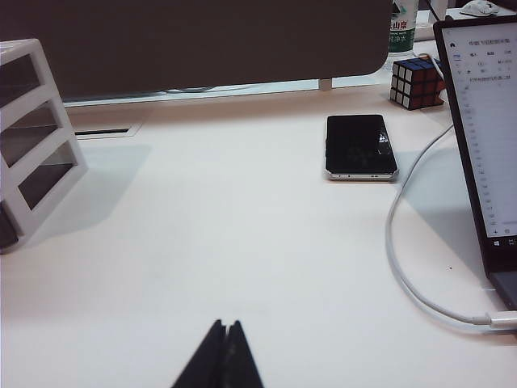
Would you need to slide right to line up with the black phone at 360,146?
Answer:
Yes.
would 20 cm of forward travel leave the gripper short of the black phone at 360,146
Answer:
Yes.
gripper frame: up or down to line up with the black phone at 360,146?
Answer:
Down.
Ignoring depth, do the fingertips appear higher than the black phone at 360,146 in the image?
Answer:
No.
